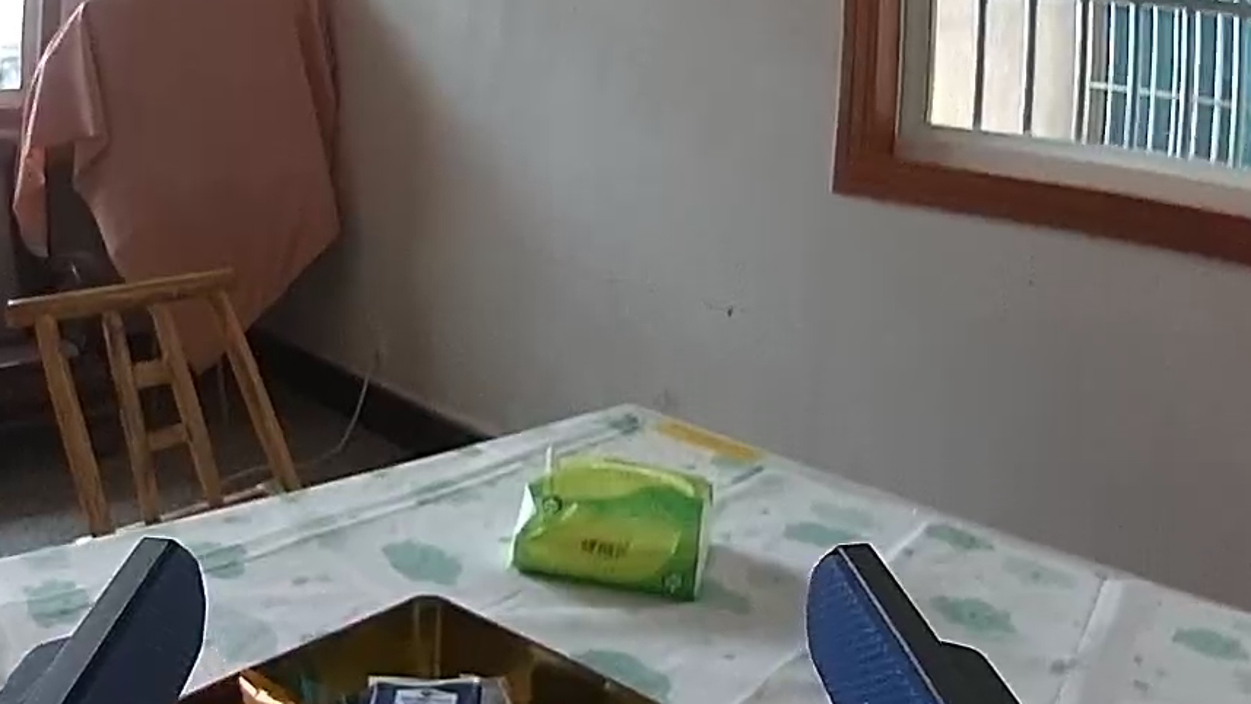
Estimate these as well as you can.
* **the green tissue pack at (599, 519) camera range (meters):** 0.616
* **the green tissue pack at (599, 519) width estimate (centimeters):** 9.2
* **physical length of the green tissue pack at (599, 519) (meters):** 0.134
